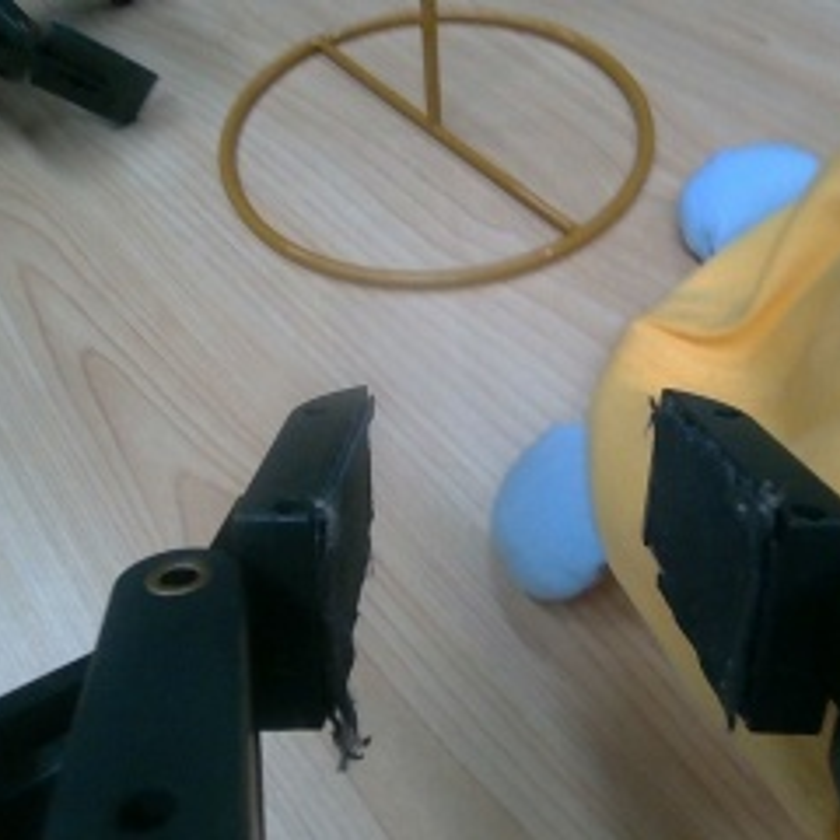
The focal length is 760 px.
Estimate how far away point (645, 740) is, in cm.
16.9
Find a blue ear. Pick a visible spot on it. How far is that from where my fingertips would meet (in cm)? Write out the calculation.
Where the fingertips would meet: at (496, 463), depth ≈ 11.2 cm
Blue ear: at (754, 180), depth ≈ 23.3 cm
Ahead = object depth - fingertip depth = 23.3 - 11.2 = 12.1 cm
Right of the fingertips ≈ 8.9 cm
Down from the fingertips ≈ -8.0 cm
Distance = sqrt(ahead^2 + right^2 + down^2) = sqrt(12.1^2 + 8.9^2 + (-8.0)^2) = 17.0 cm
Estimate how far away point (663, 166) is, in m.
0.272
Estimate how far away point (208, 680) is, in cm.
5.8
